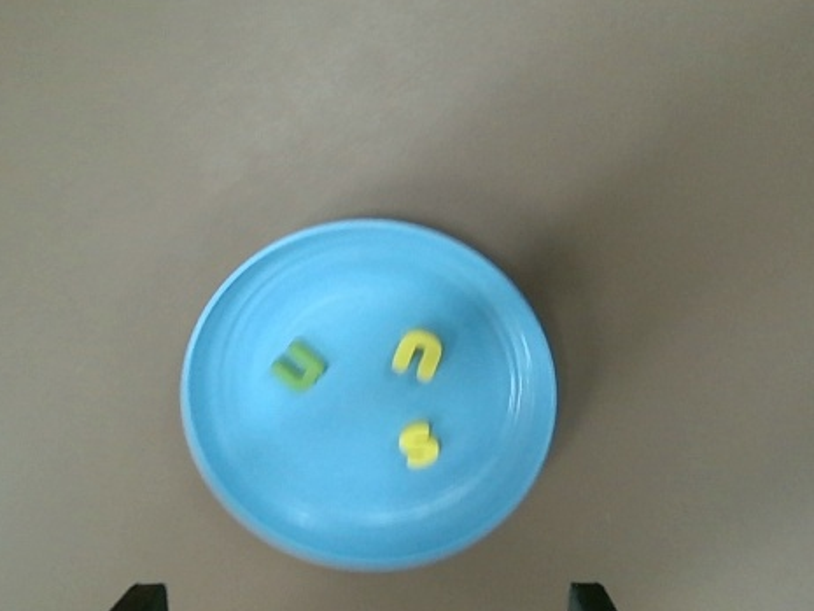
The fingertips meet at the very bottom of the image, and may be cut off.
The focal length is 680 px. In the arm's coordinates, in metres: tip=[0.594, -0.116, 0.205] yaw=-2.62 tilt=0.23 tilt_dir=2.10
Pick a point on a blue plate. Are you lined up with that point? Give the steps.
Blue plate: pixel (373, 256)
Going straight down, the gripper lands at: (392, 336)
Error right in the picture ≈ -0.009 m
Error up in the picture ≈ 0.044 m
Picture right, in the arm's axes = (cos(yaw), sin(yaw)) = (cos(-2.62), sin(-2.62)) = (-0.867, -0.498)
Picture up, in the arm's axes = (-sin(yaw), cos(yaw)) = (0.498, -0.867)
Move = error right * picture right + error up * picture up = -0.009 * (-0.867, -0.498) + 0.044 * (0.498, -0.867) = (0.030, -0.034) m
New position = tip + move = (0.594, -0.116) + (0.030, -0.034) = (0.624, -0.150) m
Distance to move = sqrt(0.030^2 + (-0.034)^2) = 0.045 m
Lined up (within 0.02 m)? 0.045 >= 0.02, so no
